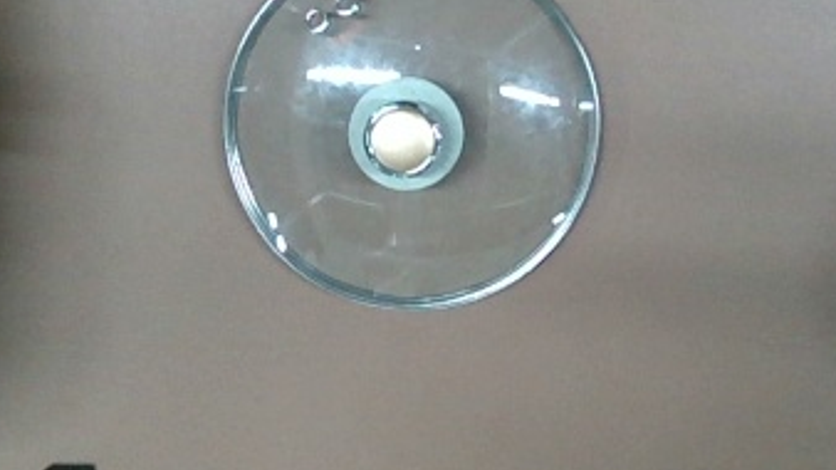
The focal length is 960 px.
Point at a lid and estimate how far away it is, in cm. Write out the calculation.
Pixel: (411, 90)
Edges: (226, 123), (599, 123)
Span in pixels = 599 − 226 = 373 px
Physical span ≈ 24.2 cm
Distance from the camera = focal length × physical span ÷ span in pixels = 960 × 24.2 ÷ 373 = 62.3 cm
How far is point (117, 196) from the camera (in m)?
0.633
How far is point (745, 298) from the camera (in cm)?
63.5
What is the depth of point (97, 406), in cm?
65.6
